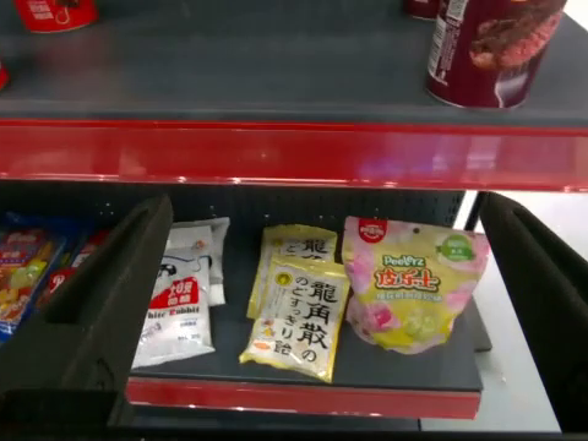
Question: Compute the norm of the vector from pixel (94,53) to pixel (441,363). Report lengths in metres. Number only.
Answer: 0.573

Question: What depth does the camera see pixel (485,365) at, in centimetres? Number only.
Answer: 112.2

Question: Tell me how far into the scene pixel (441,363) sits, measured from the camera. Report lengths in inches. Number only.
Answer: 23.1

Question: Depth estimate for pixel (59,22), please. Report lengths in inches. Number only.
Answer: 14.8

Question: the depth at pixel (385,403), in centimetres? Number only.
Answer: 57.0

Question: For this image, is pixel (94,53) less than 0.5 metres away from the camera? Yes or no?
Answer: Yes.

